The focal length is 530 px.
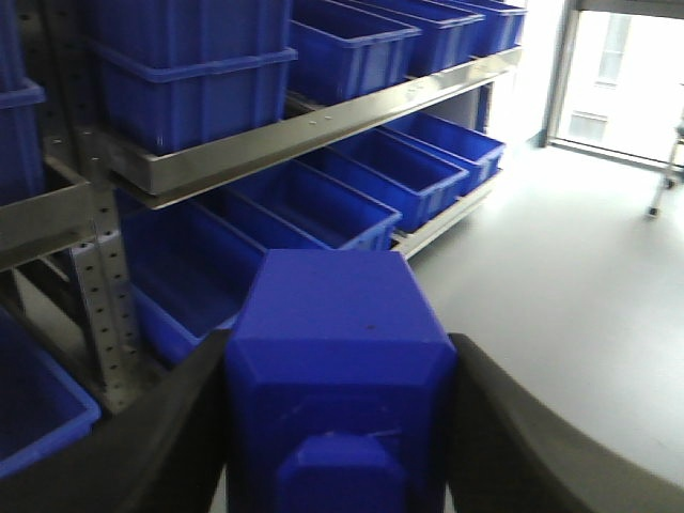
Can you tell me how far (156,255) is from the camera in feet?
5.170

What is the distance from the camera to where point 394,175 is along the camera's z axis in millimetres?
2195

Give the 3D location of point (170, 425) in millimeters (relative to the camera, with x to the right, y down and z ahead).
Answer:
(-25, 27, 78)

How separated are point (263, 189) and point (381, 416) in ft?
5.917

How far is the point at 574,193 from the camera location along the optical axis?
9.148ft

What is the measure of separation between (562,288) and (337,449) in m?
2.099

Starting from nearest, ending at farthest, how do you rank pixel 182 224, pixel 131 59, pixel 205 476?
1. pixel 205 476
2. pixel 131 59
3. pixel 182 224

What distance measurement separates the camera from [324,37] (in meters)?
1.256

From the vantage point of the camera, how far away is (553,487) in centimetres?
6.3

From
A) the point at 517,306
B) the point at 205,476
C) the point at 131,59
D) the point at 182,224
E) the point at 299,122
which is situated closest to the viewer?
the point at 205,476

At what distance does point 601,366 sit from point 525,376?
0.248 m

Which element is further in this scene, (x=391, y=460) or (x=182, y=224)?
(x=182, y=224)

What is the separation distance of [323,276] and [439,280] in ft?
6.657

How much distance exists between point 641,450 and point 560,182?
5.230 ft

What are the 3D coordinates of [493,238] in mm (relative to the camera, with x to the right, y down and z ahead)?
(653, -6, 2307)

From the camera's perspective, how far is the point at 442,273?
212.7 centimetres

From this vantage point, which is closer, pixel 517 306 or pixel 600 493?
pixel 600 493

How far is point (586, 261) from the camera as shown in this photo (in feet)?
7.140

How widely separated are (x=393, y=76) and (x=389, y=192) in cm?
43.8

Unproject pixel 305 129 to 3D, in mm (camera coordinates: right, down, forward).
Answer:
(-88, -257, 1231)

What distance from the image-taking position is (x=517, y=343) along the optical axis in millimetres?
1834

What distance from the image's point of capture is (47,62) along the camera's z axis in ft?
2.620

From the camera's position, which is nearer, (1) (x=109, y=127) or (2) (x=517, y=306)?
(1) (x=109, y=127)
